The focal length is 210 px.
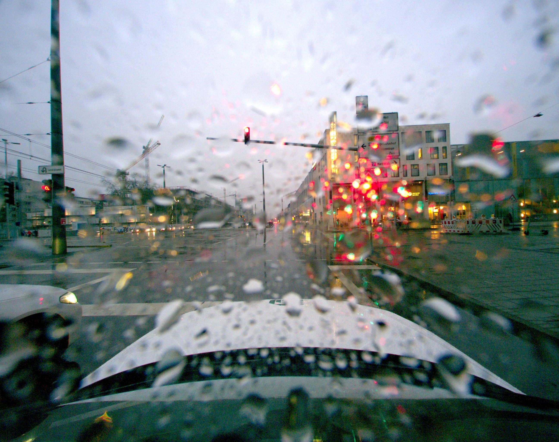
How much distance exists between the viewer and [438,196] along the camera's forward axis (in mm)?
47587

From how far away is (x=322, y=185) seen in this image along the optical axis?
167 ft

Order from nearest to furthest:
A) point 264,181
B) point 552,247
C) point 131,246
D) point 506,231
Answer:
point 552,247
point 131,246
point 506,231
point 264,181

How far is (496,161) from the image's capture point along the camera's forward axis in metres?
47.1

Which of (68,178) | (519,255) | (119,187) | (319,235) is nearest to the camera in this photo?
(519,255)

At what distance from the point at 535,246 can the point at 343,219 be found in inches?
1692

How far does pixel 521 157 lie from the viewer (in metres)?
47.0

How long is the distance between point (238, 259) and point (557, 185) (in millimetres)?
74168

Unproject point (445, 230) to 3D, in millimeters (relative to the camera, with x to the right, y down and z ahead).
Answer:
(13177, 838, 16968)

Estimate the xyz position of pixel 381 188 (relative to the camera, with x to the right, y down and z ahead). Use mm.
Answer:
(22629, -7117, 48056)

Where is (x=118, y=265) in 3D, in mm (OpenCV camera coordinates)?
(-5744, 1576, 7274)

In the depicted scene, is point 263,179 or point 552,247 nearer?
point 552,247

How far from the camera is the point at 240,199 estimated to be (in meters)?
39.2

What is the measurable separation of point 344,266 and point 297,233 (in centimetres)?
5014

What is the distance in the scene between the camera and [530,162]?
4694 centimetres

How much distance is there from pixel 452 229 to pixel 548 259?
1149 cm

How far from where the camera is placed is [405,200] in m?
44.5

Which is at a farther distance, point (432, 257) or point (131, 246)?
point (131, 246)

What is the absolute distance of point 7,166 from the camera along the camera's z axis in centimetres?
917

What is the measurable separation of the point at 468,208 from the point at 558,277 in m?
13.1

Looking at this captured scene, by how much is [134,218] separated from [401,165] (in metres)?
77.2

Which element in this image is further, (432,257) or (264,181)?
(264,181)

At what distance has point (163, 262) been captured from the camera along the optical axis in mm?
7736
